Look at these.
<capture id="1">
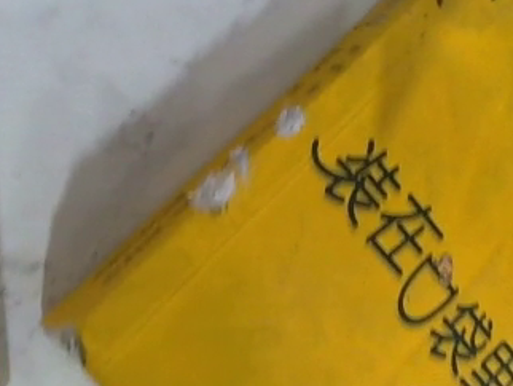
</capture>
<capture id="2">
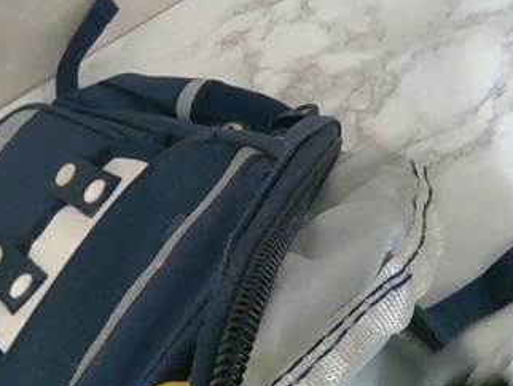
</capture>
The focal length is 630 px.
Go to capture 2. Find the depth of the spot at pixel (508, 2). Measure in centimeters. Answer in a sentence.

The spot at pixel (508, 2) is at a depth of 50.0 centimetres.

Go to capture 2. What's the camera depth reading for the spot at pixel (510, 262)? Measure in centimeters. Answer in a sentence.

The picture puts the spot at pixel (510, 262) at a depth of 38.9 centimetres.

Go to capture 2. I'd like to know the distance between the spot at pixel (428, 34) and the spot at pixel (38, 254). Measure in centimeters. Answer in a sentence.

The straight-line distance between the spot at pixel (428, 34) and the spot at pixel (38, 254) is 33.2 centimetres.

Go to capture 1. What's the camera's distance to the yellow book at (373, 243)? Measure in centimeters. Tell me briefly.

The depth of the yellow book at (373, 243) is 11.7 centimetres.

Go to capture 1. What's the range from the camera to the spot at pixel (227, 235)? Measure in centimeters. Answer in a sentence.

Looking through the camera, the spot at pixel (227, 235) is about 10.1 centimetres away.

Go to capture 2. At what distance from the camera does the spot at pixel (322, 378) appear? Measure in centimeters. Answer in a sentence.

The estimated depth of the spot at pixel (322, 378) from the camera is 11.8 centimetres.

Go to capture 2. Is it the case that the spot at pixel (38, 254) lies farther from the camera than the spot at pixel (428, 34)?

no

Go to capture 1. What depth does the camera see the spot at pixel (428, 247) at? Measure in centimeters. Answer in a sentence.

The camera depth at the spot at pixel (428, 247) is 12.5 centimetres.

